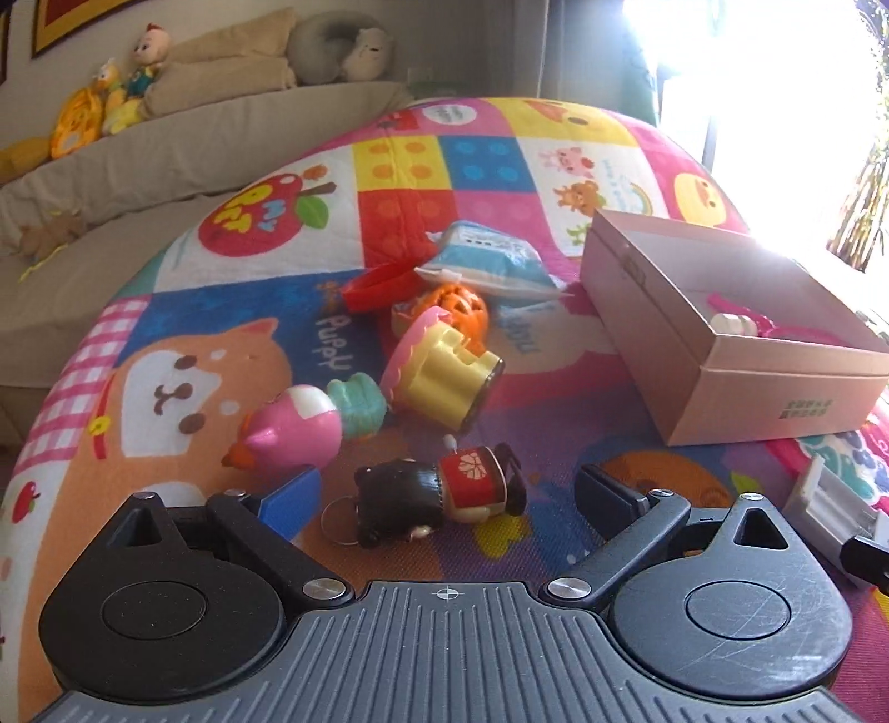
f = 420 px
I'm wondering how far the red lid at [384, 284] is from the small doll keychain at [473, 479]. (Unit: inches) They're about 6.5 in apart.
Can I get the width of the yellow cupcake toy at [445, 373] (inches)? I'd put it at 1.7 in.
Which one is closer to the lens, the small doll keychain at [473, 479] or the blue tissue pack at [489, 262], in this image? The small doll keychain sits closer.
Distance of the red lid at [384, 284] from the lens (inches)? 10.7 in.
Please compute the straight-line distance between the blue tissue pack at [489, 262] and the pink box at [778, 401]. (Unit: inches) They're about 7.7 in apart.
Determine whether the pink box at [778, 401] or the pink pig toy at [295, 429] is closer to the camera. Pretty sure it's the pink pig toy.
